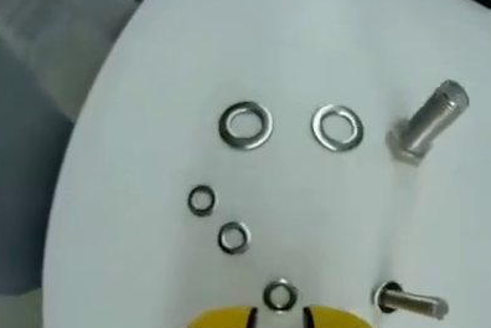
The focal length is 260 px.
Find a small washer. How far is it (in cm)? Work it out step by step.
Pixel: (234, 226)
Opposite edges: (234, 221), (234, 254)
Span in the image = 254 − 221 = 33 px
True span ≈ 1.9 cm
Depth = focal length × true span ÷ span in the image = 260 × 1.9 ÷ 33 = 15.0 cm
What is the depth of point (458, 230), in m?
0.147
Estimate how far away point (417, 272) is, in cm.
14.0
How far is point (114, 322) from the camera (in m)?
0.134
